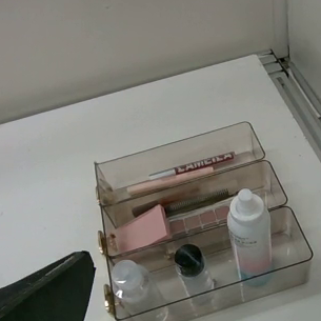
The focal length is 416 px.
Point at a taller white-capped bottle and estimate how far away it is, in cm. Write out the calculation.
Pixel: (249, 235)
Edge pixels: (229, 236), (270, 228)
Size in pixels = √((270 − 229)² + (236 − 228)²) = 42 px
Real size ≈ 4.1 cm
Distance from the camera = focal length × real size / size in pixels = 416 × 4.1 / 42 = 40.6 cm
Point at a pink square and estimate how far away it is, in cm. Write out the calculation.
Pixel: (143, 228)
Edge pixels: (116, 237), (167, 220)
Size in pixels = √((167 − 116)² + (237 − 220)²) = 54 px
Real size ≈ 7.1 cm
Distance from the camera = focal length × real size / size in pixels = 416 × 7.1 / 54 = 54.7 cm
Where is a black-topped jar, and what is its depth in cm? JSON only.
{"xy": [190, 260], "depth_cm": 43.1}
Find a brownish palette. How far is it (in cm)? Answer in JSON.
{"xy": [200, 222], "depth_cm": 54.3}
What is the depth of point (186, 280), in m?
0.451
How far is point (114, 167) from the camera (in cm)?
59.0
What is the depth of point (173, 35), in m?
0.755
